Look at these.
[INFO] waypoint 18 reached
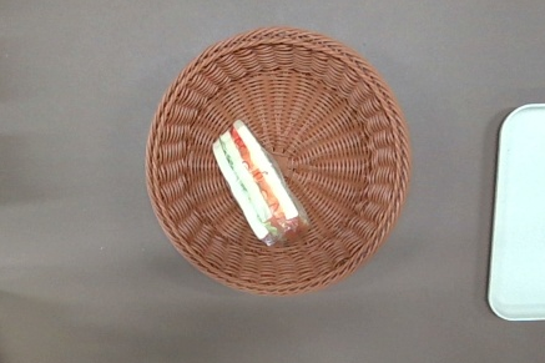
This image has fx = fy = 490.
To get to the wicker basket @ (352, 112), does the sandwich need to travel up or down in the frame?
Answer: up
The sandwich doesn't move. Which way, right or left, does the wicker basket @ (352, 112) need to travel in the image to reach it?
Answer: left
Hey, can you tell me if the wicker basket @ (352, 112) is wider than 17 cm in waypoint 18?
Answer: yes
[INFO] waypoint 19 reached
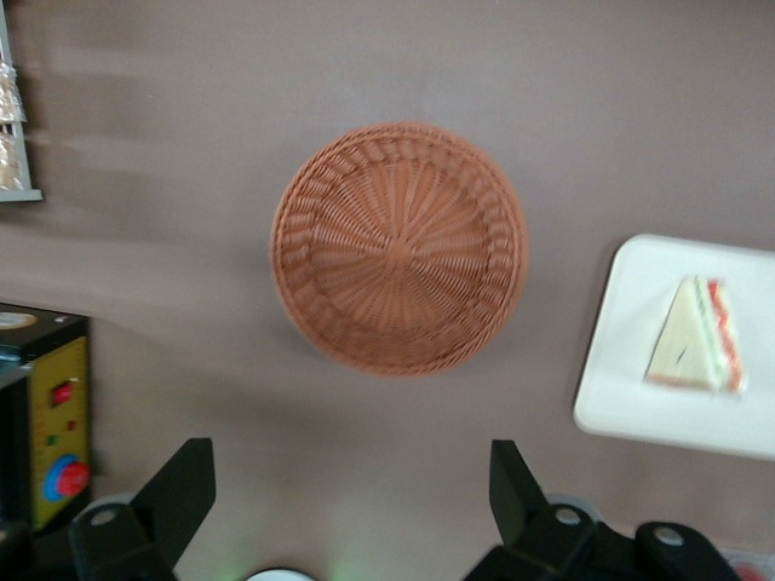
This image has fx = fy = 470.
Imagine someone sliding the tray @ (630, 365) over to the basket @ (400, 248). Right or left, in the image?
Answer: left
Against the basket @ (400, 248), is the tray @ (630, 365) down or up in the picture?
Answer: down
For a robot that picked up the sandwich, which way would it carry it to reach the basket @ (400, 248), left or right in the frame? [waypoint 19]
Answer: left
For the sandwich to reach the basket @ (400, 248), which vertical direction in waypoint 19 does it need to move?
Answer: up
